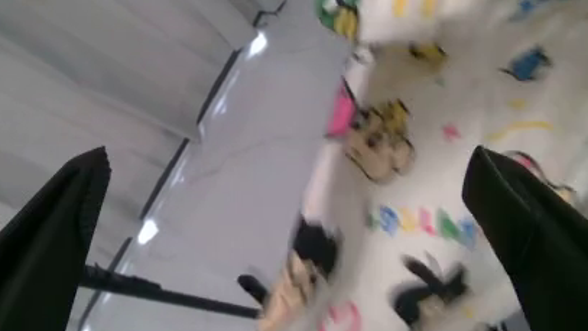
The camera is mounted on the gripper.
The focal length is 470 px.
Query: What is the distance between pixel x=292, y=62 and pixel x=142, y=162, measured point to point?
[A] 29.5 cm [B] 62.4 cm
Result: B
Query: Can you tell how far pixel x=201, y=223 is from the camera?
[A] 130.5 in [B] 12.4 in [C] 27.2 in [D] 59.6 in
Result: D
